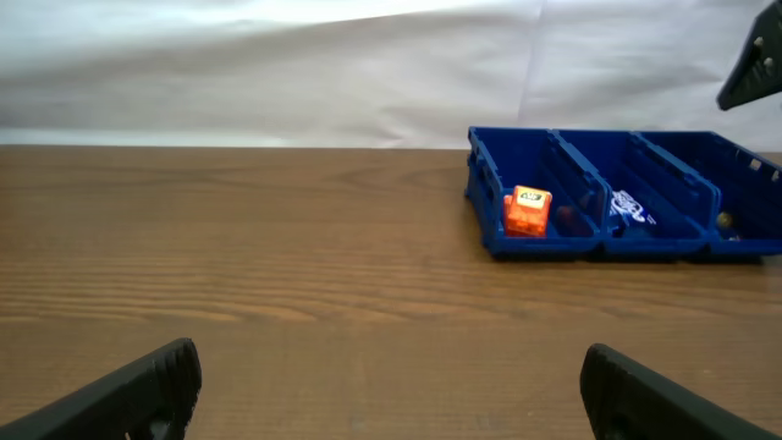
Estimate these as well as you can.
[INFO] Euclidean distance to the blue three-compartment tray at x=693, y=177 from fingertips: 408 mm
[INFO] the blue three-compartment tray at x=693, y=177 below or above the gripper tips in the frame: Above
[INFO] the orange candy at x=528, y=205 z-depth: 389 mm
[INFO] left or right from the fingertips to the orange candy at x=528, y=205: Right
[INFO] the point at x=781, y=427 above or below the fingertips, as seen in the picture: Below
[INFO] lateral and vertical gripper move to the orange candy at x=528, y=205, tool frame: Right by 125 mm, down by 87 mm
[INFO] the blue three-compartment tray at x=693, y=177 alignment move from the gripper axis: Right by 274 mm, down by 55 mm
